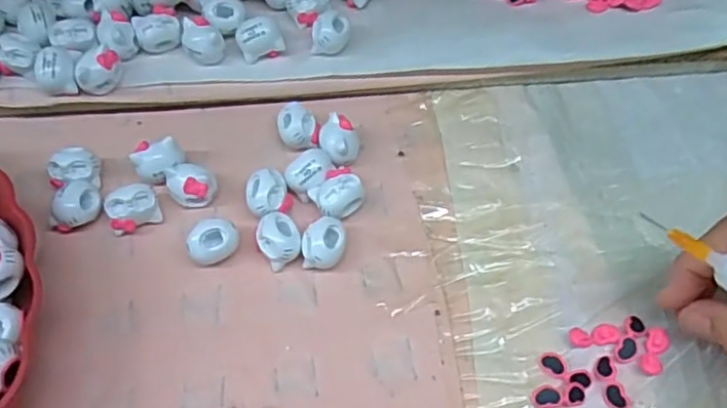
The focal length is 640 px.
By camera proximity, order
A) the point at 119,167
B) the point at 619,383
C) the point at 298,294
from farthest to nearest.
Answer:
the point at 119,167 → the point at 298,294 → the point at 619,383

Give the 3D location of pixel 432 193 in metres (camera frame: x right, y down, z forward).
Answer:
(0.037, -0.006, 0.342)

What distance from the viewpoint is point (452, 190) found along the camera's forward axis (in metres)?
0.344

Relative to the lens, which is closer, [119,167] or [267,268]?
[267,268]

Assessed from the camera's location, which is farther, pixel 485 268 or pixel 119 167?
pixel 119 167

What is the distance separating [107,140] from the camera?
1.208ft

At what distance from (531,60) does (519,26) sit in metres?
0.027

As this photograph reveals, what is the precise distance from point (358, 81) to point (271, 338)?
0.515ft

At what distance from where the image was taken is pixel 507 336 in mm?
298

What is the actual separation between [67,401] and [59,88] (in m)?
0.171

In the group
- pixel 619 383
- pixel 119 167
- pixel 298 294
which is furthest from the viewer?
pixel 119 167

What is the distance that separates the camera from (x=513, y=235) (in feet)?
1.074

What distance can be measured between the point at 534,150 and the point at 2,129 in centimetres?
30.6

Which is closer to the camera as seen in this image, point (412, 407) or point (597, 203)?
point (412, 407)

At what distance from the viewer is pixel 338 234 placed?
1.030ft

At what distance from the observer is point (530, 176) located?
0.346 meters

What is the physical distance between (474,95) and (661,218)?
0.402 ft

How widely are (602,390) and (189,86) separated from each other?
0.881ft

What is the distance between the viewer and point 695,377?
11.33 inches

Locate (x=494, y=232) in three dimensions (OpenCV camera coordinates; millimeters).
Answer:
(67, 14, 329)

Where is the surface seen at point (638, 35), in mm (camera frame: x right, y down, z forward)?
(161, -99, 376)

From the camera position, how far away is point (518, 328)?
0.986 ft

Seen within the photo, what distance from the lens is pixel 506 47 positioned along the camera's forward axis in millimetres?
376
